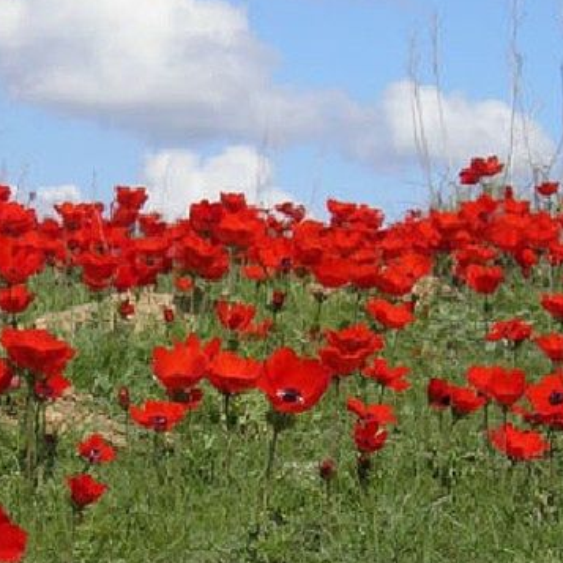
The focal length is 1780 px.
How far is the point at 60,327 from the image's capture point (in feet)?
30.0

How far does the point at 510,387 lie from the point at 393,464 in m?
0.71

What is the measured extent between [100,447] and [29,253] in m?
1.63

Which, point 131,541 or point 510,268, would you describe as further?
point 510,268

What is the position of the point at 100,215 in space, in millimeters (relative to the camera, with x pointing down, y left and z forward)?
(-388, 1066, 10571)

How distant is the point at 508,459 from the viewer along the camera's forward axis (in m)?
6.62

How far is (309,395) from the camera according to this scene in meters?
5.49

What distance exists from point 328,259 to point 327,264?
0.12 metres

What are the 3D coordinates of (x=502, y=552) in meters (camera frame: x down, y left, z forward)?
(0.86, -0.70, 5.61)

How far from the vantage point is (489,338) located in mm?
7232

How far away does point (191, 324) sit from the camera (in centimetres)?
919

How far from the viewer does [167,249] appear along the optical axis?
30.2ft

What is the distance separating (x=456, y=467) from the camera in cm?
657

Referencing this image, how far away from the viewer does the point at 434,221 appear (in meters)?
9.20

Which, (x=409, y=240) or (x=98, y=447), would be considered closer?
(x=98, y=447)

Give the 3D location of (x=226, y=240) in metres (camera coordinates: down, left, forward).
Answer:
(-0.20, 0.27, 8.72)

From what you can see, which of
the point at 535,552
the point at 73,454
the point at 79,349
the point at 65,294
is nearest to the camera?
the point at 535,552

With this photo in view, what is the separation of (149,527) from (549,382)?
1458mm

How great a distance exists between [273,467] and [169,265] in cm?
213

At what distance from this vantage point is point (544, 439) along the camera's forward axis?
677 cm

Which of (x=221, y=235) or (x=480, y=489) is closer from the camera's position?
(x=480, y=489)

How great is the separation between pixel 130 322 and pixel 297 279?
1467mm

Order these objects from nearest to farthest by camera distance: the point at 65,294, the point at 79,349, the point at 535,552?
the point at 535,552, the point at 79,349, the point at 65,294
